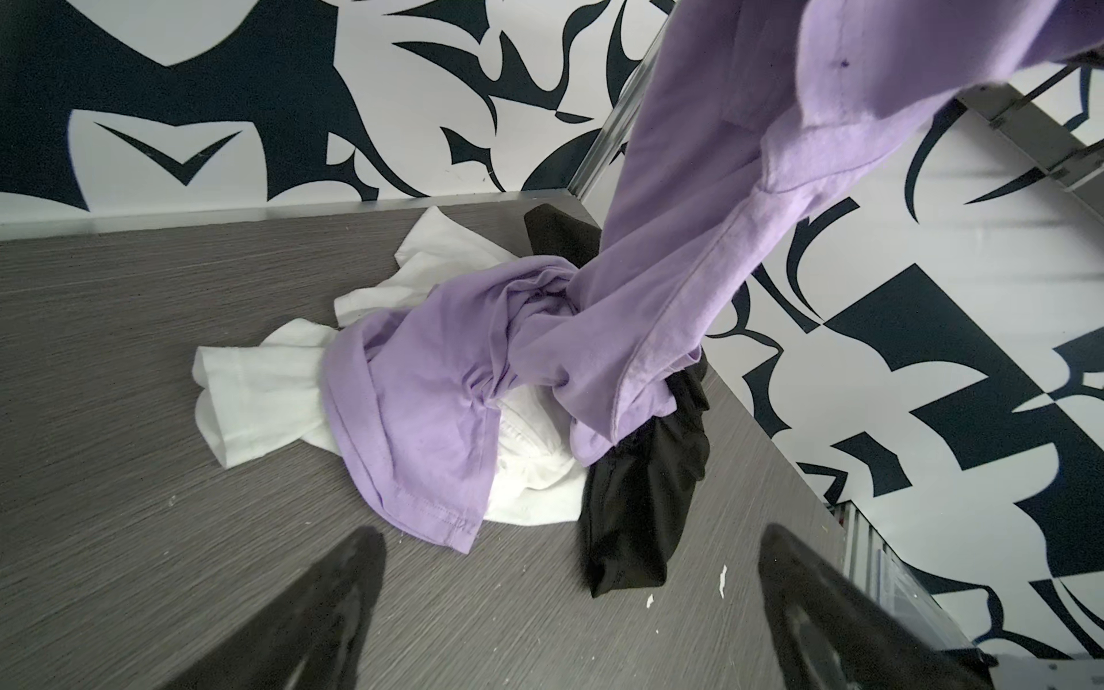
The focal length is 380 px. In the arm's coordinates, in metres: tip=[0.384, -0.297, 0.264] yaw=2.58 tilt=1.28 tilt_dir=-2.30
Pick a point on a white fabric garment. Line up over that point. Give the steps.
White fabric garment: pixel (259, 406)
Going straight down, the gripper lands at: (373, 665)
Gap right in the picture: about -0.122 m
Gap up in the picture: about 0.124 m
Picture right, in the arm's axes = (cos(yaw), sin(yaw)) = (cos(2.58), sin(2.58)) = (-0.846, 0.533)
Picture up, in the arm's axes = (-sin(yaw), cos(yaw)) = (-0.533, -0.846)
Move = gap right * picture right + gap up * picture up = -0.122 * (-0.846, 0.533) + 0.124 * (-0.533, -0.846) = (0.037, -0.170) m
Target = tip + move = (0.384, -0.297) + (0.037, -0.170) = (0.421, -0.467) m
Length of the move = sqrt(0.037^2 + (-0.170)^2) = 0.174 m
Lined up before the move (within 0.02 m)? 0.174 >= 0.02, so no
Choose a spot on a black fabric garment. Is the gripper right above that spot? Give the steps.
Black fabric garment: pixel (561, 236)
Going straight down, the gripper lands at: (373, 665)
Gap right in the picture: about 0.080 m
Gap up in the picture: about 0.379 m
Picture right, in the arm's axes = (cos(yaw), sin(yaw)) = (cos(2.58), sin(2.58)) = (-0.846, 0.533)
Picture up, in the arm's axes = (-sin(yaw), cos(yaw)) = (-0.533, -0.846)
Move = gap right * picture right + gap up * picture up = 0.080 * (-0.846, 0.533) + 0.379 * (-0.533, -0.846) = (-0.270, -0.278) m
Target = tip + move = (0.384, -0.297) + (-0.270, -0.278) = (0.114, -0.575) m
Length of the move = sqrt((-0.270)^2 + (-0.278)^2) = 0.388 m
Lined up (within 0.02 m)? 0.388 >= 0.02, so no
